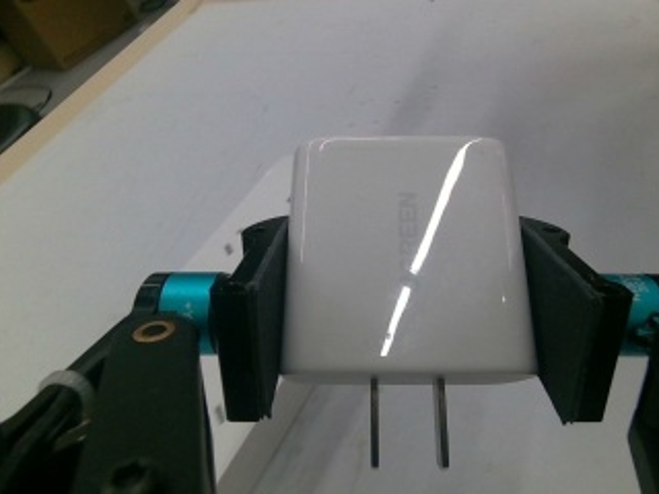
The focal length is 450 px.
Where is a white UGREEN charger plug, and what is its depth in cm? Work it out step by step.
Location: (406, 309)
Endpoints: (287, 302), (528, 302)
Apparent size = 528 - 287 = 241 px
Physical size: about 5.1 cm
Depth = focal length * physical size / apparent size = 450 * 5.1 / 241 = 9.5 cm
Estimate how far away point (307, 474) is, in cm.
18.6
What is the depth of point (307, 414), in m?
0.20
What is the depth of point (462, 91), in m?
0.34
